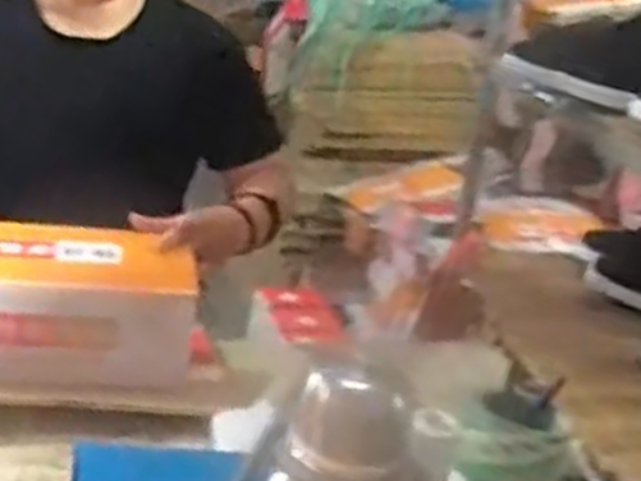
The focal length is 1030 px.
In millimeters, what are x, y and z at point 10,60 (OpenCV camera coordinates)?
(-425, -251, 1370)

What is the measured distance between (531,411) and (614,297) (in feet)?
1.610

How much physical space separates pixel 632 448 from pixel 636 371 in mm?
166

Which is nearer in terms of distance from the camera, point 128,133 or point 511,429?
point 511,429

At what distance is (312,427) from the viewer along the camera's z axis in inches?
24.76

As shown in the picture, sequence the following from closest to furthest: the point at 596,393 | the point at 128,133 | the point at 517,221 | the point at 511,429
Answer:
the point at 511,429 < the point at 596,393 < the point at 128,133 < the point at 517,221

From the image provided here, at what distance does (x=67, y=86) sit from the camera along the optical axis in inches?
55.80

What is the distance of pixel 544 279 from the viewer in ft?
4.998

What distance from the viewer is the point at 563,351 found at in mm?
1327

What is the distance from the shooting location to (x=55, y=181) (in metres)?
1.448

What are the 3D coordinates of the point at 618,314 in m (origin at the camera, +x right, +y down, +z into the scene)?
(0.366, 0.095, 1.427)

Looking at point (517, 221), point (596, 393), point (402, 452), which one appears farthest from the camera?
point (517, 221)

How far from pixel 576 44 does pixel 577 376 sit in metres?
0.398

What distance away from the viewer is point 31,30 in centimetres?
136.9

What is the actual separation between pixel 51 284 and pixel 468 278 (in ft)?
2.315

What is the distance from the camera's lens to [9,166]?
55.88 inches

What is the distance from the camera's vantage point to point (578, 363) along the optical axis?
1.302 metres

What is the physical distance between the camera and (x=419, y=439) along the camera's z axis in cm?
86.3

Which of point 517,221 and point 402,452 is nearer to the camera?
point 402,452

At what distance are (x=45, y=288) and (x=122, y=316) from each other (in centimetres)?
8.7

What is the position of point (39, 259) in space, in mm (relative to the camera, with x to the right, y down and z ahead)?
(-302, 19, 1071)

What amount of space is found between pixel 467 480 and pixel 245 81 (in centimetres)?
76.6
